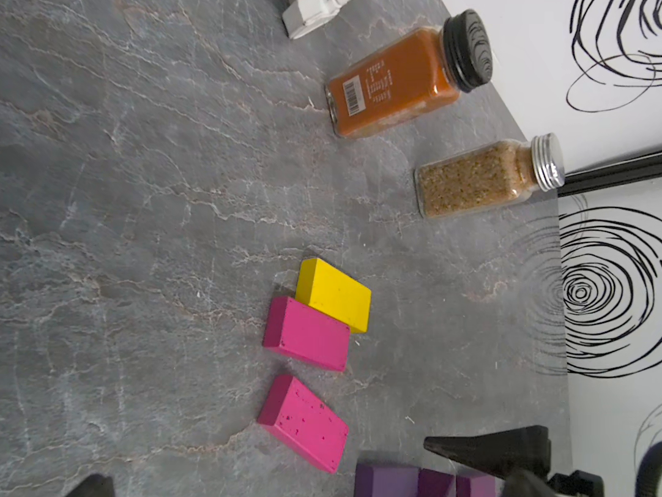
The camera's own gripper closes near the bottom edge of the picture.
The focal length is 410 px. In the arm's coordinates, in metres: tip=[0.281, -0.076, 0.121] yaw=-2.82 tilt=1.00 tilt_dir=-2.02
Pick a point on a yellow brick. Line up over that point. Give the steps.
Yellow brick: pixel (331, 291)
Going straight down, the gripper lands at: (103, 423)
Error right in the image ≈ 0.132 m
Error up in the image ≈ 0.059 m
Image right, in the arm's axes = (cos(yaw), sin(yaw)) = (cos(-2.82), sin(-2.82)) = (-0.949, -0.316)
Image up, in the arm's axes = (-sin(yaw), cos(yaw)) = (0.316, -0.949)
Move = error right × image right + error up × image up = 0.132 × (-0.949, -0.316) + 0.059 × (0.316, -0.949) = (-0.107, -0.098) m
Target = tip + move = (0.281, -0.076) + (-0.107, -0.098) = (0.174, -0.174) m
Length of the move = √((-0.107)² + (-0.098)²) = 0.145 m
Already lined up (within 0.02 m)? 0.145 ≥ 0.02, so no
